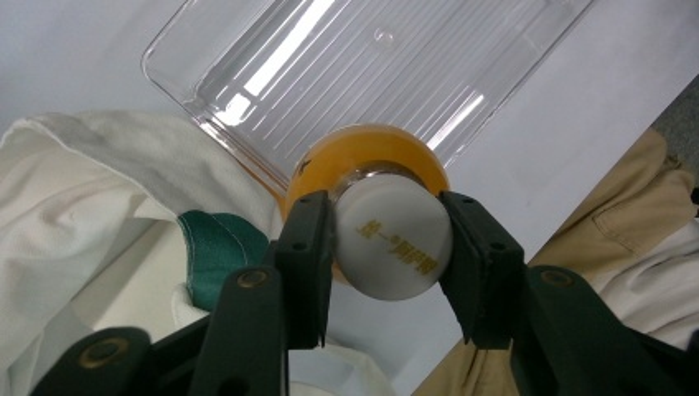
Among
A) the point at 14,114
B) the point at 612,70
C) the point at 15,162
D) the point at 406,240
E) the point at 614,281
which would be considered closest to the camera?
the point at 406,240

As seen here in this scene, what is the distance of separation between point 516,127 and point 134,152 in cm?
26.7

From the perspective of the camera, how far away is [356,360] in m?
0.281

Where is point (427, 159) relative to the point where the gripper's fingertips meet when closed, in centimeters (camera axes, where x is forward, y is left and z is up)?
(2.0, -1.9, 2.2)

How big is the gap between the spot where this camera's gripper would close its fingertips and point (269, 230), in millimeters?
88

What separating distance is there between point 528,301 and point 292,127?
0.721ft

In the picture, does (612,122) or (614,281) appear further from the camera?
(614,281)

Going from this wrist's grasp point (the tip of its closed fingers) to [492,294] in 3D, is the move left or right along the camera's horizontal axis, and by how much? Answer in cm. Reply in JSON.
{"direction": "right", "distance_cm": 2.1}

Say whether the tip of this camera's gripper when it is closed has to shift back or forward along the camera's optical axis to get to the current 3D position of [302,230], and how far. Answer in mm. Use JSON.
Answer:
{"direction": "back", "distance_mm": 30}

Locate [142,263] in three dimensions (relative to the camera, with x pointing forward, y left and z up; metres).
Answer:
(0.259, 0.151, -0.047)

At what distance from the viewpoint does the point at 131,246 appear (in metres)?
0.256

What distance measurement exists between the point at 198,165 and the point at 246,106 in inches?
3.75

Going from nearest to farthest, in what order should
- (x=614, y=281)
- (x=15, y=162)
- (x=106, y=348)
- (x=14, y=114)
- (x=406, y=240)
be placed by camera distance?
(x=106, y=348), (x=406, y=240), (x=15, y=162), (x=14, y=114), (x=614, y=281)

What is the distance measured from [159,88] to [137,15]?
49 millimetres

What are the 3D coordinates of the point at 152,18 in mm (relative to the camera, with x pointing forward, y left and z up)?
(240, 133, 121)

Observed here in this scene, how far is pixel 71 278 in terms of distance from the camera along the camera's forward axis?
19.8 cm

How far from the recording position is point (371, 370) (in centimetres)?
27.4

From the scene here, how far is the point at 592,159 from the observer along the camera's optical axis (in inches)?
11.90

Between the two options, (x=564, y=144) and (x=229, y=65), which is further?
(x=564, y=144)

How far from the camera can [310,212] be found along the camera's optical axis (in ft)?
0.303

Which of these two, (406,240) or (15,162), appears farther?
(15,162)

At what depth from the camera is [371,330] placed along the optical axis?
29.7 cm

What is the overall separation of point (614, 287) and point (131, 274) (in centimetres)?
45.7

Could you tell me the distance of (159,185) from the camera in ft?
0.471

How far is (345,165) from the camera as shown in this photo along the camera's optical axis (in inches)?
4.90

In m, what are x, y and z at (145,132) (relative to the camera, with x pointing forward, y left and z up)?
(0.170, 0.097, 0.031)

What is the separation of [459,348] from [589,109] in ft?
0.842
